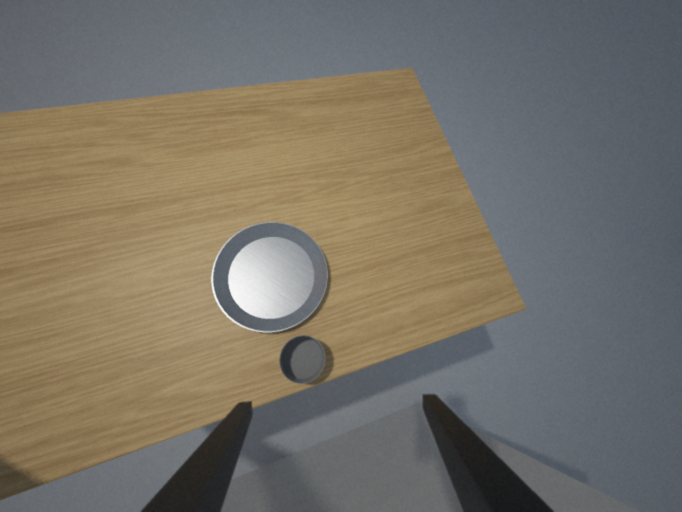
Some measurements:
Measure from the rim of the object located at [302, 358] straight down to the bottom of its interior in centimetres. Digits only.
3.8

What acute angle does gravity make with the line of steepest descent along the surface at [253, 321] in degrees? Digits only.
53

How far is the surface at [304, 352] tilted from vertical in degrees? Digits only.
90

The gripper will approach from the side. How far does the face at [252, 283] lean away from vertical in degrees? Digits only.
90

